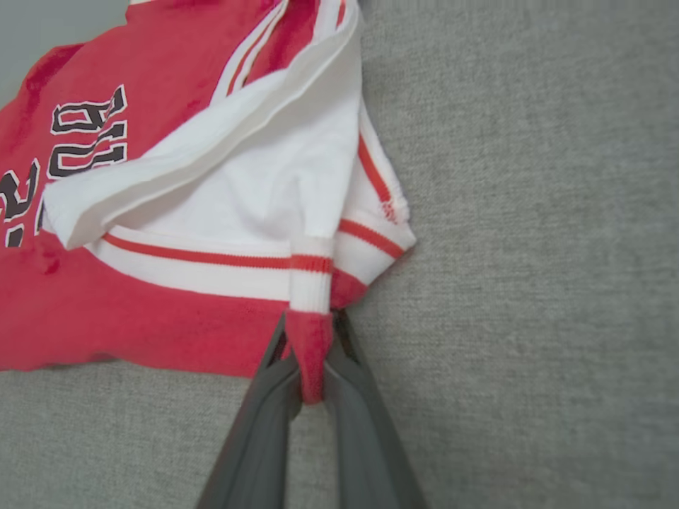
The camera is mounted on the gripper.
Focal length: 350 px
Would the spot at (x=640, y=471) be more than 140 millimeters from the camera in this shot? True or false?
False

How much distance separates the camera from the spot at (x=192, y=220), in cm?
It's about 11.7 centimeters away.

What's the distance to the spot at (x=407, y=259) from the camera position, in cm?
It's roughly 9.8 centimeters from the lens.

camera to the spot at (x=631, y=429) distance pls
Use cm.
About 7.2 centimeters.

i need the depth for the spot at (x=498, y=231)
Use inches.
Somewhere near 3.7 inches.

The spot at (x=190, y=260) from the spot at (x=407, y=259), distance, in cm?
About 6.9 centimeters, straight-line.

